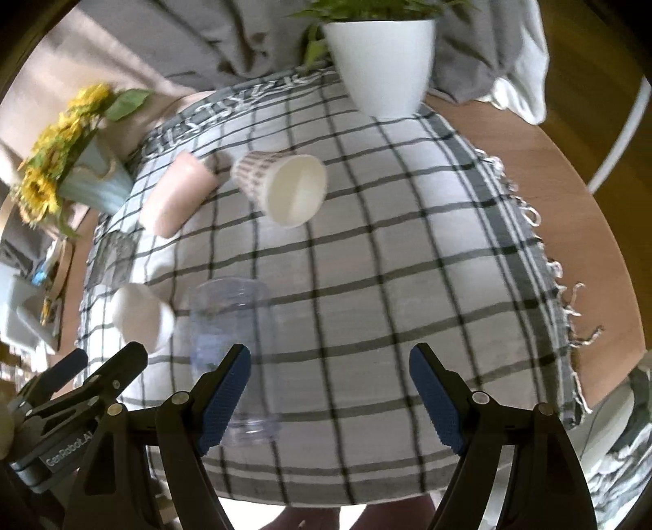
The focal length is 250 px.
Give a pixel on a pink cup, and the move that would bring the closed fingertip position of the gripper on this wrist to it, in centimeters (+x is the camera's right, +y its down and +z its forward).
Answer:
(173, 200), offset (-19.5, -13.6, 12.9)

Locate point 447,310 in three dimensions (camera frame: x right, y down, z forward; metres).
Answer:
(0.100, 0.026, 0.196)

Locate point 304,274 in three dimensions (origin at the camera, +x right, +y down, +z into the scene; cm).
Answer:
(-2.4, -0.5, 23.5)

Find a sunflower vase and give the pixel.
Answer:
(82, 171)

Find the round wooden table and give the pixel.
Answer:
(571,195)

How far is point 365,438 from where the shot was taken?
0.567 ft

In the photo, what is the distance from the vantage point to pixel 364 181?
26.0cm

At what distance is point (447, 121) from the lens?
26.6cm

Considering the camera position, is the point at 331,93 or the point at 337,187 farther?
the point at 331,93

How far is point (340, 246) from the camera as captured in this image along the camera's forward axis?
23.8 centimetres

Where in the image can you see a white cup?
(140, 318)

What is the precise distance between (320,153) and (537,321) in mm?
309

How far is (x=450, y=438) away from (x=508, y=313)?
16.8cm

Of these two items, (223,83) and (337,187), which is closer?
(337,187)

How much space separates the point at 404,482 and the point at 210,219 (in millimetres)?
354

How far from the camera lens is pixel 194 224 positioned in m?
0.293

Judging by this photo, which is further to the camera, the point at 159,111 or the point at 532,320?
the point at 159,111

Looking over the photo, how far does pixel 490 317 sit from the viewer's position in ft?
0.605

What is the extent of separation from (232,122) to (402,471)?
0.552 meters

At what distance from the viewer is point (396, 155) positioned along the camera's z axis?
10.47 inches

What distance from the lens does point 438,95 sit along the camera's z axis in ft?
0.997

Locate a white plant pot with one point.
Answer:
[383,56]

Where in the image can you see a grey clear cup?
(108, 256)
